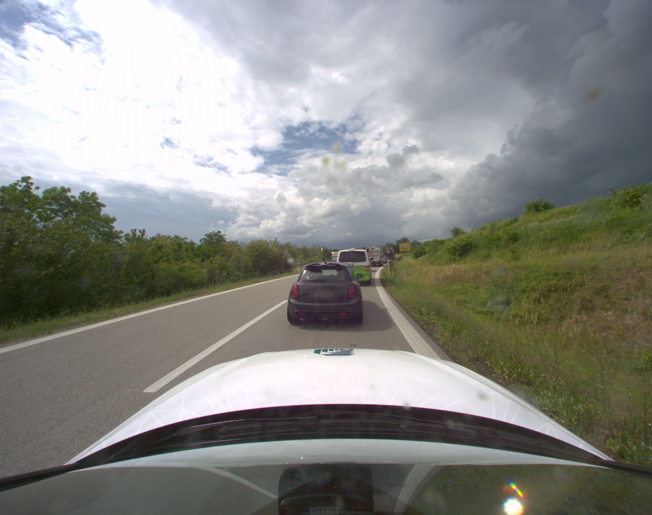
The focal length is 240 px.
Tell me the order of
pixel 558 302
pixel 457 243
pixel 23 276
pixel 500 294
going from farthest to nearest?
pixel 457 243, pixel 23 276, pixel 500 294, pixel 558 302

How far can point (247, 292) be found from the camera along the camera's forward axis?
11.0m

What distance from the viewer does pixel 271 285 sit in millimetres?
13887

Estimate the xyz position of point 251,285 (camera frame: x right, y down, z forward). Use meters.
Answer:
(-4.55, 1.67, 14.10)

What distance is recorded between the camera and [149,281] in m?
14.2

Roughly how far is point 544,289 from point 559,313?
40.6 inches

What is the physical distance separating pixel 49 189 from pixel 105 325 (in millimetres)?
17653

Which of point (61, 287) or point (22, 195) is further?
point (22, 195)

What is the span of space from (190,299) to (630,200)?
27254 millimetres

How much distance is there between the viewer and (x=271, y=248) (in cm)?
3326

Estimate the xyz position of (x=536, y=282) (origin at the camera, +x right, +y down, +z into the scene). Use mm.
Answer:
(6433, 795, 7603)

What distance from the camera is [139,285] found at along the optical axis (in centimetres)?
1378

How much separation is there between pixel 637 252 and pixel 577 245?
7516mm

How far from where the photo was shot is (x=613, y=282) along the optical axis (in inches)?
233

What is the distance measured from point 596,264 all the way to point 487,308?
10.1ft

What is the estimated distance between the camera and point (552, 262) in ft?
26.5

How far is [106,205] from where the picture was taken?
1751 centimetres

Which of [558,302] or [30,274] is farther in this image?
[30,274]

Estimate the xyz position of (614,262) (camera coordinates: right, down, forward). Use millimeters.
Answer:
(7555, 158, 6482)

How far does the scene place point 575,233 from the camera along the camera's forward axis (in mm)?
14095

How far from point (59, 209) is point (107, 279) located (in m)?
7.67

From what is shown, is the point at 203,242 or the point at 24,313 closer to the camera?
the point at 24,313

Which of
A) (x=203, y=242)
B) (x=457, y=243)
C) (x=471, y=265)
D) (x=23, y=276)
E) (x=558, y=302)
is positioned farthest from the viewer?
(x=203, y=242)
